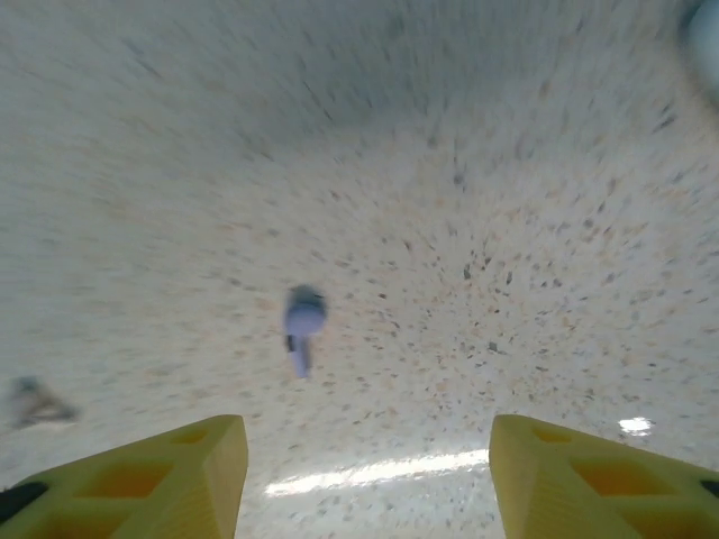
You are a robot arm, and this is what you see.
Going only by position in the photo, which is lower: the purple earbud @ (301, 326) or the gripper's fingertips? The gripper's fingertips are lower in the photo.
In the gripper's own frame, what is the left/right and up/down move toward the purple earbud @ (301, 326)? Go 2.6 cm left and 2.5 cm down.
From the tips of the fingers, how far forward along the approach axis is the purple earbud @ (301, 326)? It's 8.1 cm.
